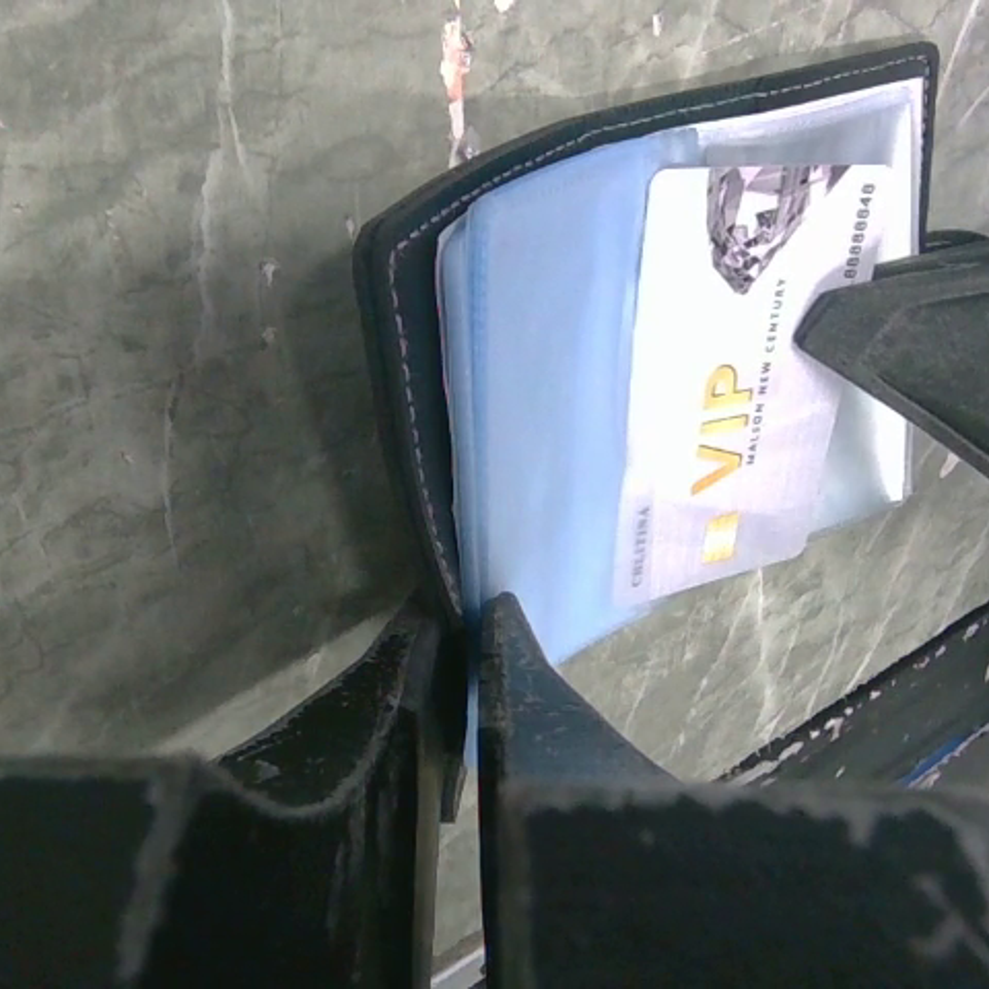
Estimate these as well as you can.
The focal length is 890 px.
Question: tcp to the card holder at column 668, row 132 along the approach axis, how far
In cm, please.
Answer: 6.0 centimetres from the fingertips.

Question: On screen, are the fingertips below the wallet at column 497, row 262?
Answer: Yes.

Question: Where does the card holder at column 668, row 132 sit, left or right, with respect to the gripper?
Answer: Right, I think.

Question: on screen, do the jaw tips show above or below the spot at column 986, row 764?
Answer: In the frame, the jaw tips are above the spot at column 986, row 764.

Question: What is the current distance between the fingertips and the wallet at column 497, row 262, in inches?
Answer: Distance is 2.3 inches.

